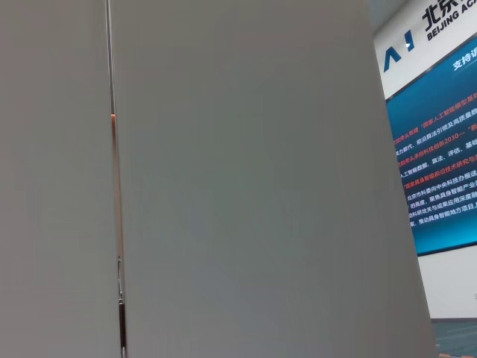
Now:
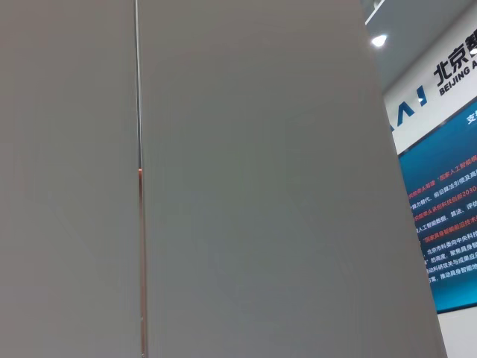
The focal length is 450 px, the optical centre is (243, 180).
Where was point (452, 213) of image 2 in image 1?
[434, 160]
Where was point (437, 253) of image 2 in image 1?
[417, 199]
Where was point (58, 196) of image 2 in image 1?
[23, 123]
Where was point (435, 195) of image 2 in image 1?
[418, 142]
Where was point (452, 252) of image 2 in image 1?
[431, 198]
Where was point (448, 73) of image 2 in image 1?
[437, 17]
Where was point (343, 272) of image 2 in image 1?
[323, 205]
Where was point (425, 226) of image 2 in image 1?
[407, 173]
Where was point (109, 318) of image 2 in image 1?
[83, 248]
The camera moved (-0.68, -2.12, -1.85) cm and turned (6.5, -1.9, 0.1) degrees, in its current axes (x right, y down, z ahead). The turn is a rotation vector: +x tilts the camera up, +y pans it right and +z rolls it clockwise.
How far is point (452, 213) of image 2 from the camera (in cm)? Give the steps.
Match in image 1: (434, 160)
Lens distortion: small
Without the rotation = (434, 160) rotated by (-6.5, 1.9, -0.1) degrees = (452, 211)
Parallax in y = 211 - 213 = -2 px, too small to triangulate
Depth ≈ 600.8 cm
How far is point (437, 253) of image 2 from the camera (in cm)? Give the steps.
Match in image 1: (417, 199)
Lens distortion: small
Without the rotation = (417, 199) rotated by (-6.5, 1.9, -0.1) degrees = (437, 251)
Parallax in y = 251 - 253 = -2 px, too small to triangulate
Depth ≈ 629.1 cm
